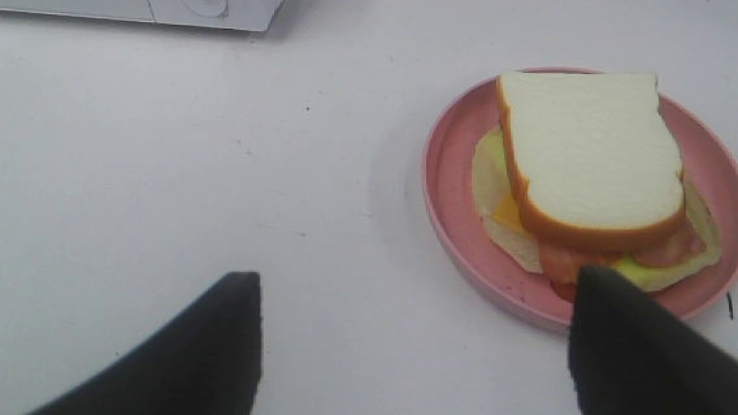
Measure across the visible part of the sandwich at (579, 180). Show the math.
Actual span ~ 13.0 cm
Opposite edges: (472, 187), (683, 175)
Span in the image = sqrt((683 - 472)**2 + (187 - 175)**2) = 211 px
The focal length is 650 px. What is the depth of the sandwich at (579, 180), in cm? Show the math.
Distance = focal length * actual span / span in the image = 650 * 13.0 / 211 = 40.0 cm
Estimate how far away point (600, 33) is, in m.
0.566
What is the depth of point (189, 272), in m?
0.402
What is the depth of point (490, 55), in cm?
54.2
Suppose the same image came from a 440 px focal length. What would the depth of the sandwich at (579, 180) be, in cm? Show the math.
Distance = focal length * actual span / span in the image = 440 * 13.0 / 211 = 27.1 cm
